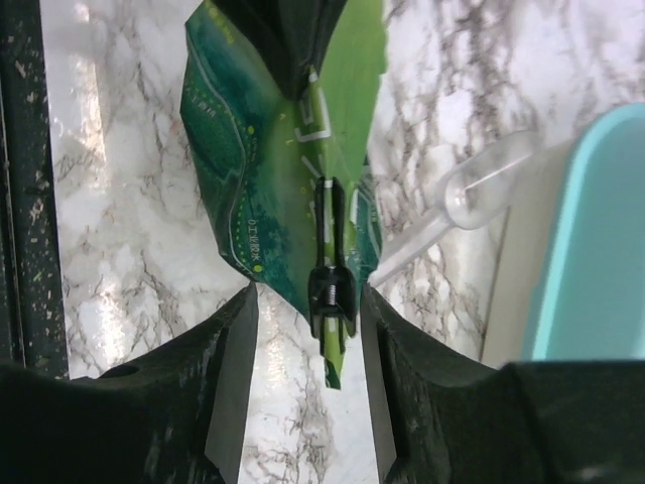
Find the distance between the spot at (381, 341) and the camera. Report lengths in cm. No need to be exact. It's roughly 10 centimetres from the lens.
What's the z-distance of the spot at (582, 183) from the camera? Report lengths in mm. That's 325 millimetres.
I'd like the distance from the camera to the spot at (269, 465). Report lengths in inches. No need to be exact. The depth is 15 inches.
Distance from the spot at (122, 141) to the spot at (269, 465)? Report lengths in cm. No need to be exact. My estimate is 32 centimetres.
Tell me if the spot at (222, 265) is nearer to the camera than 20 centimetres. no
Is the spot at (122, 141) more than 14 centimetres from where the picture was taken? yes
